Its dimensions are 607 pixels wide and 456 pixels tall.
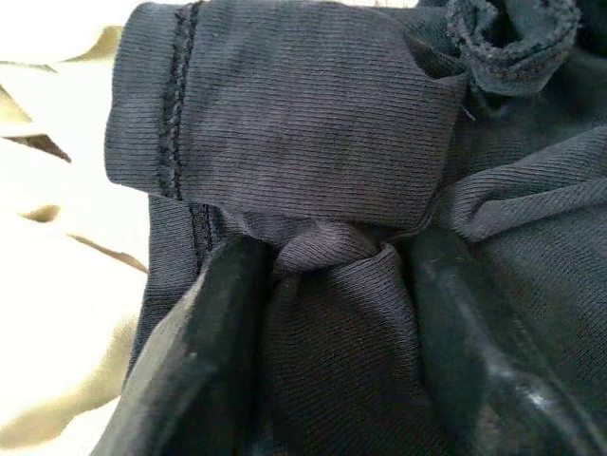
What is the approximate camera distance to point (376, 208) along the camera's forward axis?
0.266 feet

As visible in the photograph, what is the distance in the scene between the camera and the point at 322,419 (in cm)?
6.7

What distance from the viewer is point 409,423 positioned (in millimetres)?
70

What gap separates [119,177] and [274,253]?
0.118 feet

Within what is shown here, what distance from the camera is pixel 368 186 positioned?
0.261ft

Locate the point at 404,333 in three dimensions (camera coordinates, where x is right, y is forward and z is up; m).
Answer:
(0.020, 0.079, -0.023)

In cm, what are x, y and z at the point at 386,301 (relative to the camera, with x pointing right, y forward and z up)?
(1.7, 8.0, -1.6)

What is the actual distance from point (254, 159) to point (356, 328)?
0.129 feet

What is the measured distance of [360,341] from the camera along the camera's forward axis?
77 mm

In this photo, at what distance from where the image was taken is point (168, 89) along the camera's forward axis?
2.99 inches

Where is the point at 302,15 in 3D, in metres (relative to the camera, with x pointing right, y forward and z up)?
(0.000, 0.078, 0.042)

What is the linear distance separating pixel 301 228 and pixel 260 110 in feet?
0.084

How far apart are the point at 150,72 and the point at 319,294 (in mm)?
56

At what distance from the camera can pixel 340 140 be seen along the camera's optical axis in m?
0.076

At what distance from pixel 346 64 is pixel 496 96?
3.8cm

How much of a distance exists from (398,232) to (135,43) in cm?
6.7

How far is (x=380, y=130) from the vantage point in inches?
3.06

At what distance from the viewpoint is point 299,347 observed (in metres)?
0.074
